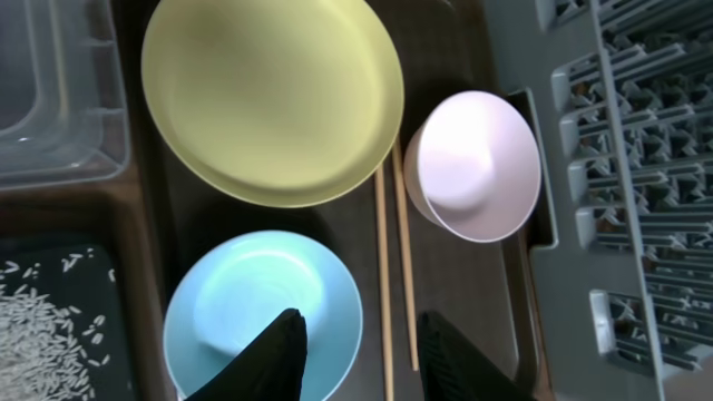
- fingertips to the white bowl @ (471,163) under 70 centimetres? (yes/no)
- yes
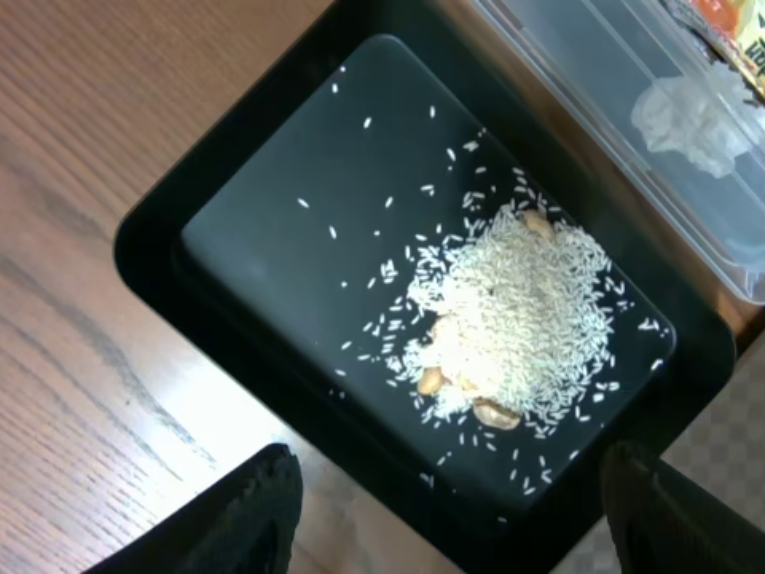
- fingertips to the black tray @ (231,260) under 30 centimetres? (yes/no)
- yes
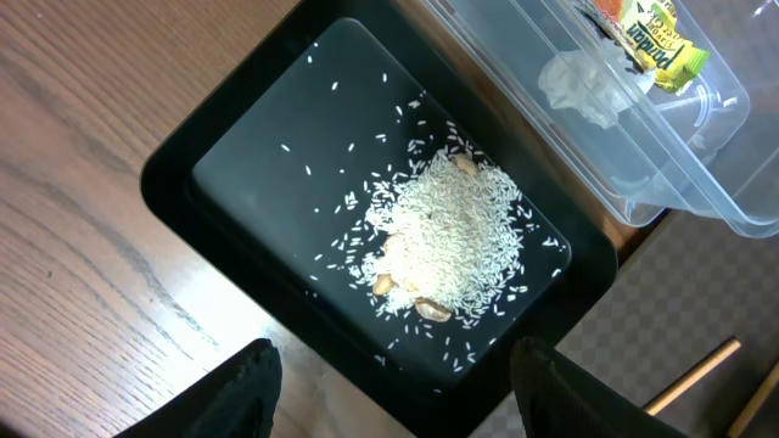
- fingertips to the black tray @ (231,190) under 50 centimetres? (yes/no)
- yes
